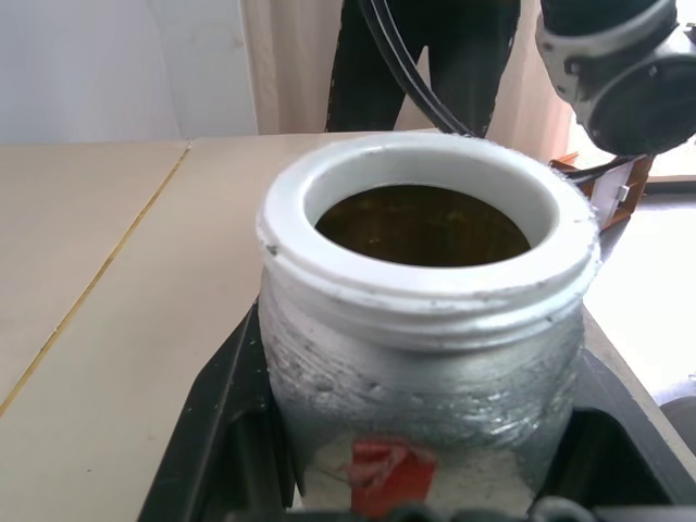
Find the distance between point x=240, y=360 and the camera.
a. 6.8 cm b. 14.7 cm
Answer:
a
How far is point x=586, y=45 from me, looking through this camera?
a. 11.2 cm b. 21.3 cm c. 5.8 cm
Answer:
b
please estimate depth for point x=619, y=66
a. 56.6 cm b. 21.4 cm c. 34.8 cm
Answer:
b
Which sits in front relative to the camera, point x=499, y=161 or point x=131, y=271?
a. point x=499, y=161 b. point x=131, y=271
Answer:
a
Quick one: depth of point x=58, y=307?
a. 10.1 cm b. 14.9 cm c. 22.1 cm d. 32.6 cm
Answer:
d
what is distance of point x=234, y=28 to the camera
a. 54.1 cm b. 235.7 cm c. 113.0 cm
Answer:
c
